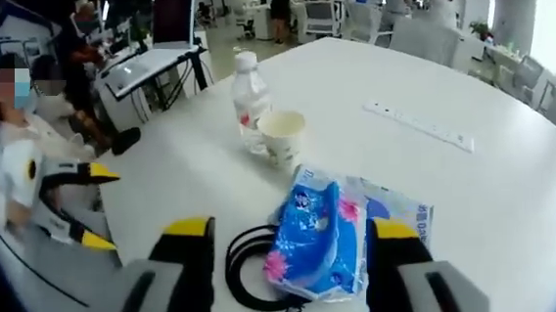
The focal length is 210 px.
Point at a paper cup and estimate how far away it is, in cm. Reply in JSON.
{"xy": [281, 127], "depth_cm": 30.3}
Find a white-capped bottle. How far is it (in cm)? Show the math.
Pixel: (251, 92)
Opposite edges: (235, 106), (271, 98)
Apparent size = sqrt((271 - 235)^2 + (106 - 98)^2) = 37 px
Actual size ≈ 5.6 cm
Depth = focal length * actual size / apparent size = 210 * 5.6 / 37 = 31.8 cm
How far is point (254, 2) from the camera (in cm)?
446.8
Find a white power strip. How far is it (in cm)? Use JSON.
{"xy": [461, 141], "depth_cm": 34.6}
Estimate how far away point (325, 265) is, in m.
0.17
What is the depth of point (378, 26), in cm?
216.2
